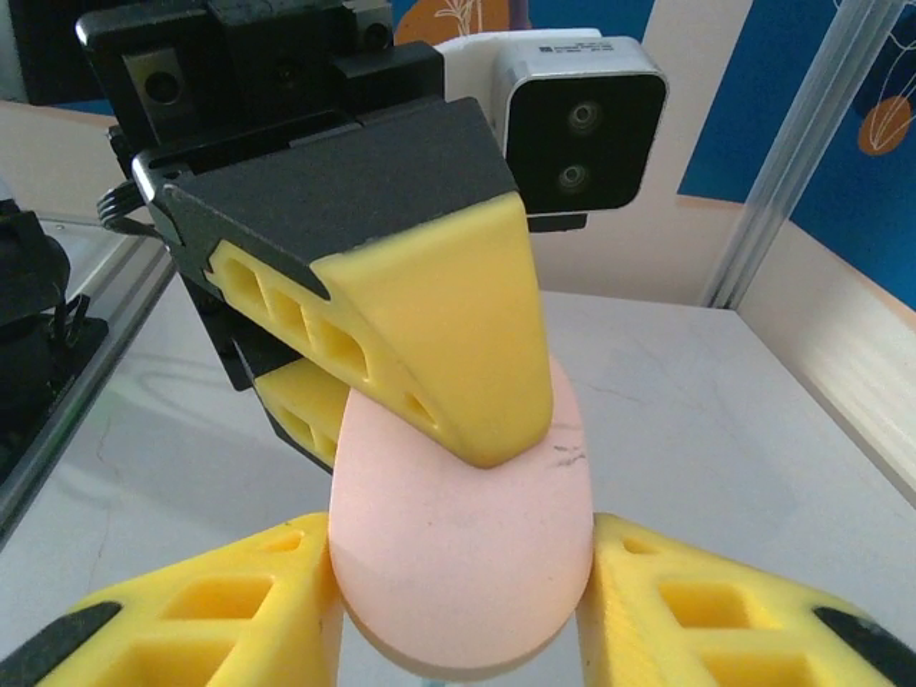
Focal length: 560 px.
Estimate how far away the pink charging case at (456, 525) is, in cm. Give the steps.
Physical span ~ 3.9 cm
Edges: (329, 546), (593, 504)
Apparent span = sqrt((593 - 329)**2 + (546 - 504)**2) = 267 px
Distance from the camera = focal length * physical span / apparent span = 560 * 3.9 / 267 = 8.2 cm
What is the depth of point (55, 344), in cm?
44.4
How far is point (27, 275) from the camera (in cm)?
35.9
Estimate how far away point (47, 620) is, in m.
0.306
